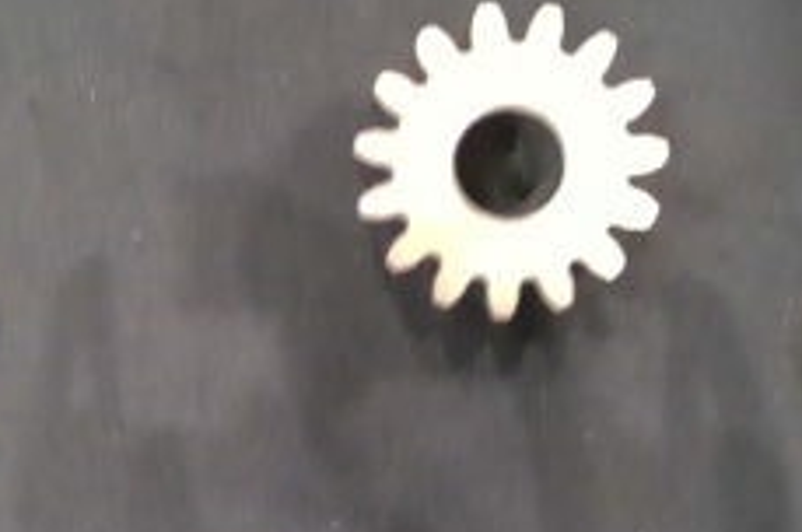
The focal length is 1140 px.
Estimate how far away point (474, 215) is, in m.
0.165
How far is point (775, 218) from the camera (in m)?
0.177
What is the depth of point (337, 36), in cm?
17.5
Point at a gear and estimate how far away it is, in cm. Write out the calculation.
Pixel: (513, 152)
Opposite edges: (365, 162), (663, 162)
Size in pixels = 663 - 365 = 298 px
Actual size ~ 4.3 cm
Distance = focal length * actual size / size in pixels = 1140 * 4.3 / 298 = 16.4 cm
